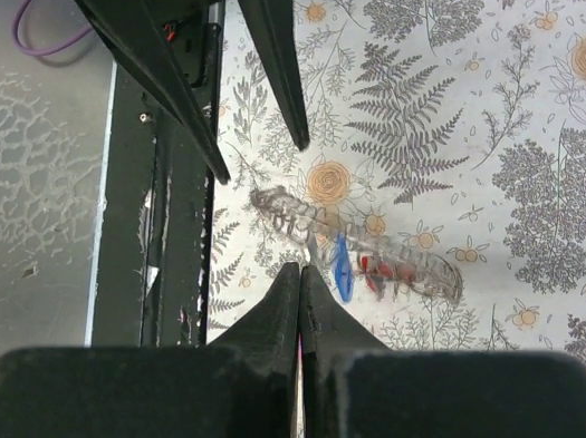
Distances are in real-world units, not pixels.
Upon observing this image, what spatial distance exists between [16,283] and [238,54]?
347mm

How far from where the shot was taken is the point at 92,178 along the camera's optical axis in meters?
0.474

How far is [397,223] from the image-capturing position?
0.366 m

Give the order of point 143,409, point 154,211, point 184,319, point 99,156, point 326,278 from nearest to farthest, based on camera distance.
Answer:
1. point 143,409
2. point 326,278
3. point 184,319
4. point 154,211
5. point 99,156

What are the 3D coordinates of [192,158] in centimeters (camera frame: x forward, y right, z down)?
(44.1, -10.1, -6.0)

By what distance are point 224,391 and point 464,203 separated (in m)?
0.349

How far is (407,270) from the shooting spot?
35.6 centimetres

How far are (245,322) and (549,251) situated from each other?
31.0 centimetres

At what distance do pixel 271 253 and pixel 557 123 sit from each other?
0.852 ft

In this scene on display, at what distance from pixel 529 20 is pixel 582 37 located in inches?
1.70

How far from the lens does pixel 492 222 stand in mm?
342

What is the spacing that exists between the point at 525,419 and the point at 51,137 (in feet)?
1.867

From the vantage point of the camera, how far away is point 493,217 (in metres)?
0.342

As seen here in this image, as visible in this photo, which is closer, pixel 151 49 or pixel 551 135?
pixel 151 49

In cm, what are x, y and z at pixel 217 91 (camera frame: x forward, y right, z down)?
(44.8, -7.7, -13.0)

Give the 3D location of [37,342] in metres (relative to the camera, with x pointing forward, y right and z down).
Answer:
(0.458, -0.267, 0.129)

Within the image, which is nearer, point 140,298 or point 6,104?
point 140,298

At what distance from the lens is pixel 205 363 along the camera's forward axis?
0.034 meters

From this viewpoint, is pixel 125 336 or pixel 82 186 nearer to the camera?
pixel 125 336

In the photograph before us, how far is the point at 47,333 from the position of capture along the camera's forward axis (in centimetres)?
45.6

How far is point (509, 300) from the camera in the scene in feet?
1.076

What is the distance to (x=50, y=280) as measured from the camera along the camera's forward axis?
467 mm

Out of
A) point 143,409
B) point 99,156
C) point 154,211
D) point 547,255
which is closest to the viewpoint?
point 143,409
